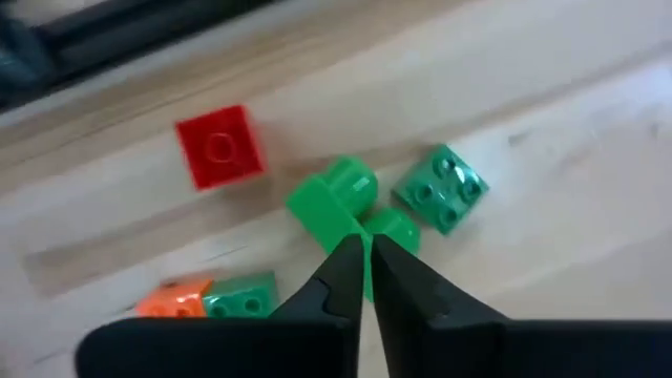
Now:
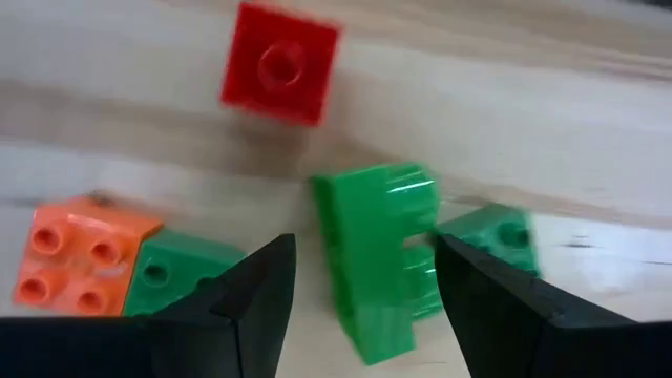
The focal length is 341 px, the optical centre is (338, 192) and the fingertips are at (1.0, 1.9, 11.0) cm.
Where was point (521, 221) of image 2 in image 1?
[445, 152]
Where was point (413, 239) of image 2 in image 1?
[372, 209]
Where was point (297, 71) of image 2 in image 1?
[232, 145]
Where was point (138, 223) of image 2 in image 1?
[195, 287]
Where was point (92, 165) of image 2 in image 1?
[153, 266]
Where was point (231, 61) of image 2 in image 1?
[190, 163]
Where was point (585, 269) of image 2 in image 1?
[533, 153]
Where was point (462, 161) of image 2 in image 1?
[387, 130]
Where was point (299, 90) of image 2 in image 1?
[240, 156]
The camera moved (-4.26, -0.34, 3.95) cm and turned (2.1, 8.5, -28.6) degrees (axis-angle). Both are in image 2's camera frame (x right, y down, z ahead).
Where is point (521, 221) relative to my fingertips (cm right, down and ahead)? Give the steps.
Match in image 1: (445, 152)
Lens distortion: small
Corrected for the turn = (445, 152) rotated by (-2.1, -8.5, 28.6) degrees = (396, 207)
Parallax in x = 396 - 521 = -125 px
Pixels from centre = 396 - 338 = 58 px
Depth = (focal length × move right - pixels from centre × move ahead) / parallax = (341 × (-4.26) - 58 × 3.95) / (-125) = (-1452.66 - 229.1) / (-125) = -1681.76 / (-125) = 13.5 cm
Right of the camera = (x - centre x) × depth / focal length = (521 - 338) × 13.5 / 341 = 7.2 cm
Down from the camera = (y - centre y) × depth / focal length = (221 - 192) × 13.5 / 341 = 1.1 cm
Offset = (right, down, depth) - fingertips = (7.2, 1.1, 13.5) - (1.0, 1.9, 11.0) = (6.2, -0.8, 2.5) cm
If I closed now, would that point be between the fingertips? no
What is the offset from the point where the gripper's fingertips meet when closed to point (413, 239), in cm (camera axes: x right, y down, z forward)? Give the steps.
Match in image 1: (372, 209)
Lens distortion: small
Corrected for the turn = (372, 209) rotated by (-2.1, -8.5, 28.6) degrees = (308, 223)
Parallax in x = 308 - 413 = -105 px
Pixels from centre = 308 - 338 = -30 px
Depth = (focal length × move right - pixels from centre × move ahead) / parallax = (341 × (-4.26) - (-30) × 3.95) / (-105) = (-1452.66 - (-118.5)) / (-105) = -1334.16 / (-105) = 12.7 cm
Right of the camera = (x - centre x) × depth / focal length = (413 - 338) × 12.7 / 341 = 2.8 cm
Down from the camera = (y - centre y) × depth / focal length = (239 - 192) × 12.7 / 341 = 1.8 cm
Offset = (right, down, depth) - fingertips = (2.8, 1.8, 12.7) - (1.0, 1.9, 11.0) = (1.8, -0.1, 1.7) cm
If I closed now, would that point be between the fingertips? no
